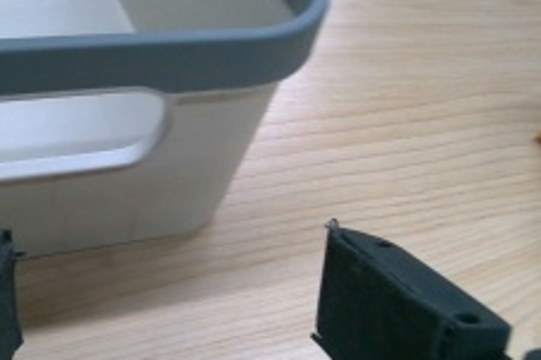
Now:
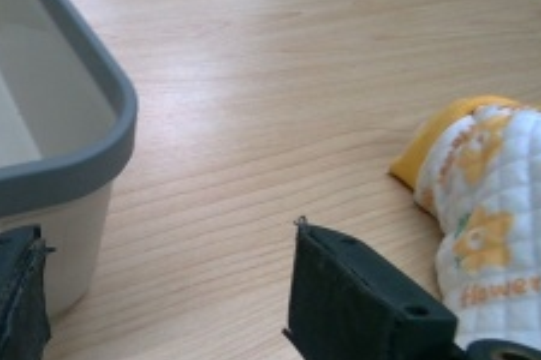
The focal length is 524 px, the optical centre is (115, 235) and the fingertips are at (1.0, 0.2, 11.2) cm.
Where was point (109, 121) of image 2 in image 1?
[282, 13]
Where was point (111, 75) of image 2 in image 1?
out of view
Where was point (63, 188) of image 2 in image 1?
[247, 67]
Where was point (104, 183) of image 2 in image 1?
[279, 78]
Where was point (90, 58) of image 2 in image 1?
out of view
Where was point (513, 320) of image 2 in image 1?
out of view
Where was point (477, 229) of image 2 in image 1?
out of view
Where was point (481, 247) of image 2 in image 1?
out of view
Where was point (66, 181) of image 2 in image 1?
[251, 59]
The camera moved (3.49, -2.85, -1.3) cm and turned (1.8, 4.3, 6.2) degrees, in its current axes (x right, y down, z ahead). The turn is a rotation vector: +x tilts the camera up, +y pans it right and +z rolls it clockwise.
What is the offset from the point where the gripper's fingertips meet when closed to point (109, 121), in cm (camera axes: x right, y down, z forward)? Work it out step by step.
In image 1: (282, 13)
Lens distortion: small
With the camera's turn undone = (282, 13) rotated by (-1.8, -4.3, -6.2) degrees = (215, 22)
Disparity in x = 215 - 109 = 106 px
Pixels from centre = 215 - 115 = 100 px
Depth = (focal length * move right - pixels from centre * move ahead) / disparity = (524 * 3.49 - 100 * (-1.3)) / 106 = (1828.76 - (-130)) / 106 = 1958.76 / 106 = 18.5 cm
Right of the camera = (x - centre x) * depth / focal length = (109 - 115) * 18.5 / 524 = -0.2 cm
Down from the camera = (y - centre y) * depth / focal length = (121 - 235) * 18.5 / 524 = -4.0 cm
From the fingertips = (right, down, depth) - fingertips = (-0.2, -4.0, 18.5) - (1.0, 0.2, 11.2) = (-1.2, -4.2, 7.3) cm
Between the fingers? no
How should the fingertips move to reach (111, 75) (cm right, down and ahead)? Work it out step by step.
In image 1: out of view, so can't triangulate
Estimated depth: about 17.9 cm
Right of the camera = (x - centre x) * depth / focal length = (111 - 115) * 17.9 / 524 = -0.1 cm
Down from the camera = (y - centre y) * depth / focal length = (75 - 235) * 17.9 / 524 = -5.5 cm
From the fingertips = (right, down, depth) - fingertips = (-0.1, -5.5, 17.9) - (1.0, 0.2, 11.2) = (-1.1, -5.7, 6.7) cm
Between the fingers? no
